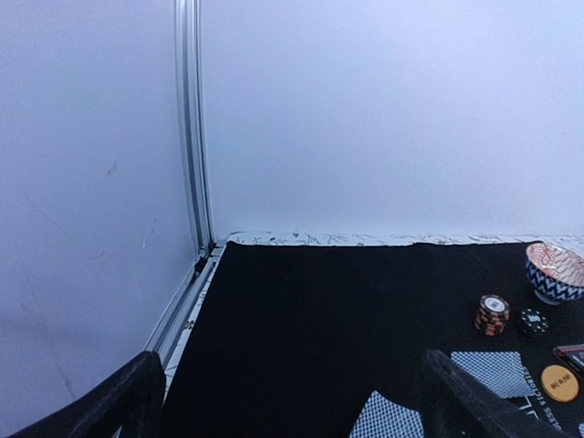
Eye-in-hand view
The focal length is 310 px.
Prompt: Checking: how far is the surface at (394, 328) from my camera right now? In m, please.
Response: about 0.317 metres

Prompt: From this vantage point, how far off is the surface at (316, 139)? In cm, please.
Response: about 47.1 centimetres

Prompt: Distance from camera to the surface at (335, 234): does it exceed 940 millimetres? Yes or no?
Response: no

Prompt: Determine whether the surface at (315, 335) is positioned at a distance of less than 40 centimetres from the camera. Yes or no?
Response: yes

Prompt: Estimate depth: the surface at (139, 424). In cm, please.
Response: about 7.7 centimetres

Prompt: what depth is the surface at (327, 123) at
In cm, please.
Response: about 46.0 centimetres

